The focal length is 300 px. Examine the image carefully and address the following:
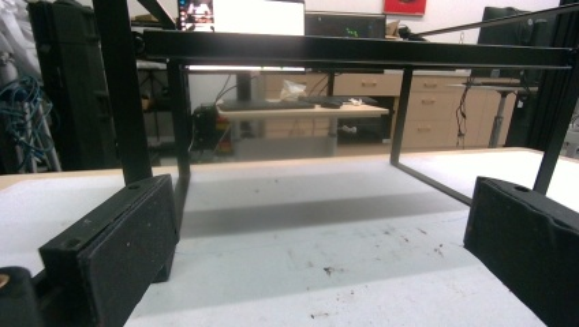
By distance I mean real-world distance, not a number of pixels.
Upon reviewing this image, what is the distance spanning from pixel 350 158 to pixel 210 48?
338 millimetres

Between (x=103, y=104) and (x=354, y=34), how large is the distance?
5.749 feet

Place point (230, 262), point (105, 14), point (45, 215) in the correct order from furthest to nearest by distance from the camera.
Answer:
point (45, 215) → point (230, 262) → point (105, 14)

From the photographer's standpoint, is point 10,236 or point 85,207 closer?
point 10,236

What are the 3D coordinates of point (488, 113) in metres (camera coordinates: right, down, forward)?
(1.632, -0.415, 2.423)

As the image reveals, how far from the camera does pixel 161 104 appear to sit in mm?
2748

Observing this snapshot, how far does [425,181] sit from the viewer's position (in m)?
0.37

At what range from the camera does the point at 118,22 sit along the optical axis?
14.7 cm

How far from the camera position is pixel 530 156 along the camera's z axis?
1.643 feet

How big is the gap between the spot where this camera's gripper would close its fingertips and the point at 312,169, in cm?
30.0

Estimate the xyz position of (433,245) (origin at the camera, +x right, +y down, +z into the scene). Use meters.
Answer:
(0.114, 0.065, 0.235)

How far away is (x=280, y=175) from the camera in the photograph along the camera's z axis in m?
0.39

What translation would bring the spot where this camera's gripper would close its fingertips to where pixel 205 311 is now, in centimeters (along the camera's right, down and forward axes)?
(-5.8, 7.6, 5.4)

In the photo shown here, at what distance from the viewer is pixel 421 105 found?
267.5 centimetres

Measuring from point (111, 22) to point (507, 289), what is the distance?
27.6cm

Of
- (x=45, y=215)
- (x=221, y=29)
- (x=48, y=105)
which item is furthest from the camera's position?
(x=48, y=105)

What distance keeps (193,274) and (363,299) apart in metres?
0.11

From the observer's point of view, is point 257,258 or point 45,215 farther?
point 45,215

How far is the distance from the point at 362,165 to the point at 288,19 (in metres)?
1.26

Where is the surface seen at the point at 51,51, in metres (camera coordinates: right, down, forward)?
(-1.475, -0.700, 1.817)

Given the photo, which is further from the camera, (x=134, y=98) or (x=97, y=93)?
(x=97, y=93)

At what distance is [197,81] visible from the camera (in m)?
2.04

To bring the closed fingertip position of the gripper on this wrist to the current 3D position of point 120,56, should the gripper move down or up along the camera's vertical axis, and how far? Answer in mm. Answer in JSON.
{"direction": "up", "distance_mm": 62}

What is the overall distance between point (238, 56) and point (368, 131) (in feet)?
5.89

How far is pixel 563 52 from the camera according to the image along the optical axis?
0.22 m

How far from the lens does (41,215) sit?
0.27 meters

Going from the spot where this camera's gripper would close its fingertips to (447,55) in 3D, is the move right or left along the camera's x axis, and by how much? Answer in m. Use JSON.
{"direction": "right", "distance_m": 0.097}
